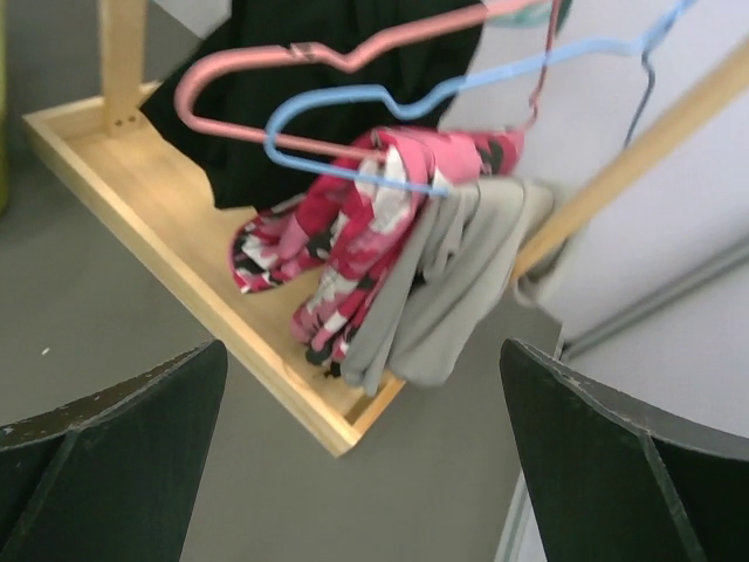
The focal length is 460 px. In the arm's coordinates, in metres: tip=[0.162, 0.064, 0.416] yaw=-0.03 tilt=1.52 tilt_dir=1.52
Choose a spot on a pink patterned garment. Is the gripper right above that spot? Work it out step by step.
Pink patterned garment: pixel (349, 227)
Where the gripper would land: (194, 531)
Gap right in the image ~ 0.035 m
Gap up in the image ~ 0.163 m
Image right, in the arm's axes = (cos(yaw), sin(yaw)) = (cos(-0.03), sin(-0.03)) = (1.000, -0.030)
Image up, in the arm's axes = (-sin(yaw), cos(yaw)) = (0.030, 1.000)
Move = gap right * image right + gap up * image up = 0.035 * (1.000, -0.030) + 0.163 * (0.030, 1.000) = (0.040, 0.162) m
Target = tip + move = (0.162, 0.064) + (0.040, 0.162) = (0.202, 0.226) m
Length of the move = sqrt(0.040**2 + 0.162**2) = 0.167 m
Lined up (within 0.02 m)? 0.167 >= 0.02, so no
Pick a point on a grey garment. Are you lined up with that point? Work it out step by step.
Grey garment: pixel (466, 239)
Where the gripper would land: (194, 531)
Gap right in the image ~ 0.119 m
Gap up in the image ~ 0.160 m
Image right, in the arm's axes = (cos(yaw), sin(yaw)) = (cos(-0.03), sin(-0.03)) = (1.000, -0.030)
Image up, in the arm's axes = (-sin(yaw), cos(yaw)) = (0.030, 1.000)
Move = gap right * image right + gap up * image up = 0.119 * (1.000, -0.030) + 0.160 * (0.030, 1.000) = (0.124, 0.156) m
Target = tip + move = (0.162, 0.064) + (0.124, 0.156) = (0.286, 0.220) m
Length of the move = sqrt(0.124**2 + 0.156**2) = 0.199 m
Lined up (within 0.02 m)? 0.199 >= 0.02, so no
